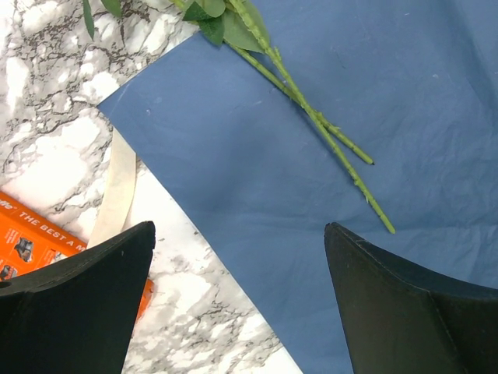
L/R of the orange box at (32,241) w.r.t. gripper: left
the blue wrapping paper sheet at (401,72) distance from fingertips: 8 in
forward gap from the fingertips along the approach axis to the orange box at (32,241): 2 in
